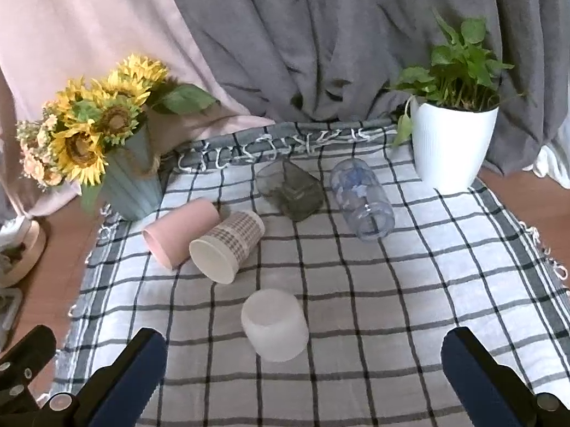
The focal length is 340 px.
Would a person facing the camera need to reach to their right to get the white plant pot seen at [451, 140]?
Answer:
no
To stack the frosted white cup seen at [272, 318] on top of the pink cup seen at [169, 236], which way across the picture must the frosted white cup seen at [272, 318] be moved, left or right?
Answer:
left
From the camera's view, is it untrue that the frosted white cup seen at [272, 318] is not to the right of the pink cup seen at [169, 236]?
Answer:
yes
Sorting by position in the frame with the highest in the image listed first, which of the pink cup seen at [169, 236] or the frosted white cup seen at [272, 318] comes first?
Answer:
the pink cup
